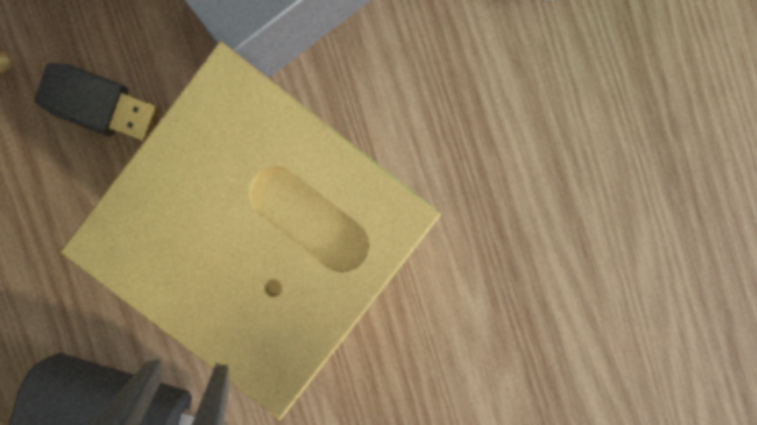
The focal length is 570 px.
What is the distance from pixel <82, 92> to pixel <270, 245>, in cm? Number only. 10
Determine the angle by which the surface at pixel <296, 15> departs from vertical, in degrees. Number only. 1
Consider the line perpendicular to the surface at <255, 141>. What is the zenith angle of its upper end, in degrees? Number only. 0
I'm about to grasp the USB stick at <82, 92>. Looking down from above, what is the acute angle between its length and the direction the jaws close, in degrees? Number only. 18
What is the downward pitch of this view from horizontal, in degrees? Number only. 88
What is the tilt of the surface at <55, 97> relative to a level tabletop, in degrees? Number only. 3
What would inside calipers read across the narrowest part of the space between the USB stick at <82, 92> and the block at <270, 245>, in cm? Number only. 2
